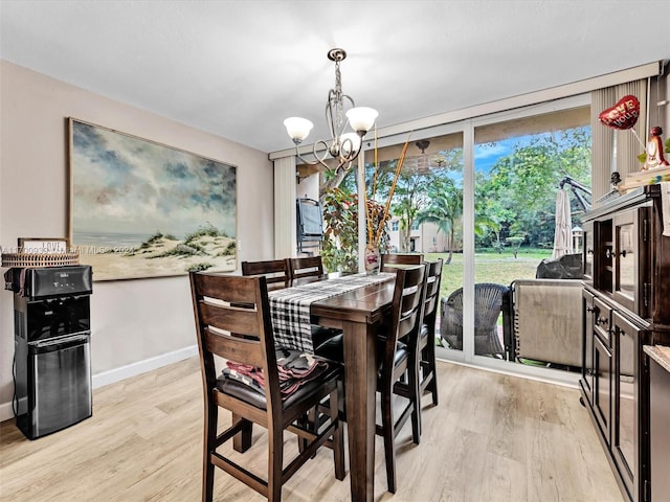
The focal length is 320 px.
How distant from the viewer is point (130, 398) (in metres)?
2.40

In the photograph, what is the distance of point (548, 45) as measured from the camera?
6.64 feet

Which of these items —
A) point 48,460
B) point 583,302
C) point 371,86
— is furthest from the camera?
point 371,86

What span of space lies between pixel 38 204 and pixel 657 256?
11.3 feet

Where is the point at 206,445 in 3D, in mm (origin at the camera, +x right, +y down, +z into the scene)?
(-536, 812, 1335)

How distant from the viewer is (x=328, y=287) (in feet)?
6.47

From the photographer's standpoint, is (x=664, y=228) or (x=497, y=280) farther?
(x=497, y=280)

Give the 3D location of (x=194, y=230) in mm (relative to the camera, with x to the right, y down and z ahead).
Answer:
(-1462, -212, 3316)

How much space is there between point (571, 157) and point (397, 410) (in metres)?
2.44

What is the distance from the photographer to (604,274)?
1.79 metres

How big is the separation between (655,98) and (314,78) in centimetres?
247

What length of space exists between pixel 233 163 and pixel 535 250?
3.27 m

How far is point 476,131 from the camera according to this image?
9.90 ft

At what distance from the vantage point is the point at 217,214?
3.54m

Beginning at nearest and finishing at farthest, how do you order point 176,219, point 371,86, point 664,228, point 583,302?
1. point 664,228
2. point 583,302
3. point 371,86
4. point 176,219

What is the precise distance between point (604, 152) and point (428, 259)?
1.61m

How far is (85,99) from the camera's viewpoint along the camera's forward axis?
8.27ft

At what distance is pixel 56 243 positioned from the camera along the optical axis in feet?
7.22

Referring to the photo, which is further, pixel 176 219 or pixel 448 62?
pixel 176 219

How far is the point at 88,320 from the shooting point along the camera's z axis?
215cm

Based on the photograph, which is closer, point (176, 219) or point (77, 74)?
point (77, 74)

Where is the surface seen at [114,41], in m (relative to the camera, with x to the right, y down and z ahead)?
(-1.35, -1.28, 1.95)

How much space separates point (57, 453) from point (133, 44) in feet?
8.00
